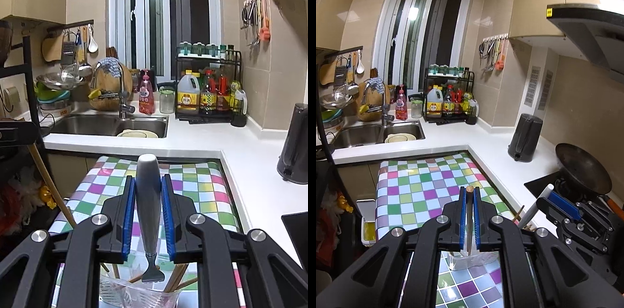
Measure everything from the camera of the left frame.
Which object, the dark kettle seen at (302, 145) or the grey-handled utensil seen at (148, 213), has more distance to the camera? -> The dark kettle.
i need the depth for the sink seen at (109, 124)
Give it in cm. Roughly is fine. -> 118 centimetres.
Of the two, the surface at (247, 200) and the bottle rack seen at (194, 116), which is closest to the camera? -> The surface at (247, 200).
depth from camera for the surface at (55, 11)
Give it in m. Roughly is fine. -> 0.94 metres.
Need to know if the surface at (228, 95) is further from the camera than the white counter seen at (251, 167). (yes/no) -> Yes.
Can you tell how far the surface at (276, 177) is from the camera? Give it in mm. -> 583 millimetres.
